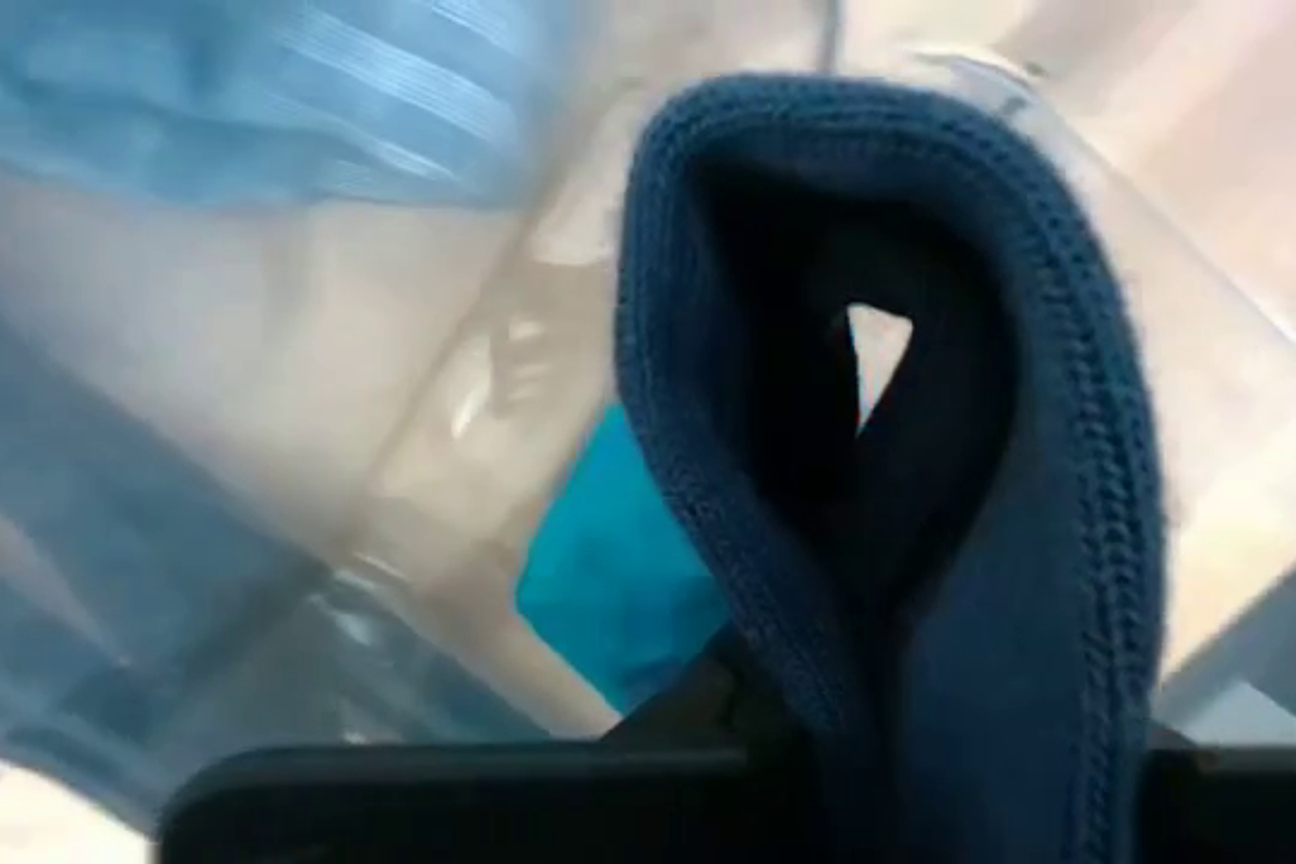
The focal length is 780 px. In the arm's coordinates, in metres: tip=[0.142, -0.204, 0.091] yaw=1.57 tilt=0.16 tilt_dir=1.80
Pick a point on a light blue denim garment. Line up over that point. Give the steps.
Light blue denim garment: at (447, 104)
Going straight down, the gripper lands at: (743, 392)
Offset right in the picture ≈ -0.066 m
Offset up in the picture ≈ 0.070 m
Picture right, in the arm's axes = (cos(yaw), sin(yaw)) = (cos(1.57), sin(1.57)) = (0.001, 1.000)
Picture up, in the arm's axes = (-sin(yaw), cos(yaw)) = (-1.000, 0.001)
Move = offset right · picture right + offset up · picture up = -0.066 · (0.001, 1.000) + 0.070 · (-1.000, 0.001) = (-0.070, -0.066) m
Goal = tip + move = (0.142, -0.204) + (-0.070, -0.066) = (0.072, -0.270) m
Distance to move = √((-0.070)² + (-0.066)²) = 0.096 m
Already lined up (within 0.02 m)? 0.096 ≥ 0.02, so no
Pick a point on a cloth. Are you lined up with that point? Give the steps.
Cloth: at (968, 740)
Going straight down, the gripper lands at: (743, 392)
Offset right in the picture ≈ -0.002 m
Offset up in the picture ≈ 0.013 m (measured in the arm's xy plane; from this camera angle, the point appears below the landing spot)
Picture right, in the arm's axes = (cos(yaw), sin(yaw)) = (cos(1.57), sin(1.57)) = (0.001, 1.000)
Picture up, in the arm's axes = (-sin(yaw), cos(yaw)) = (-1.000, 0.001)
Move = offset right · picture right + offset up · picture up = -0.002 · (0.001, 1.000) + 0.013 · (-1.000, 0.001) = (-0.013, -0.002) m
Goal = tip + move = (0.142, -0.204) + (-0.013, -0.002) = (0.129, -0.206) m
Distance to move = √((-0.013)² + (-0.002)²) = 0.013 m
Lined up (within 0.02 m)? 0.013 < 0.02, so yes
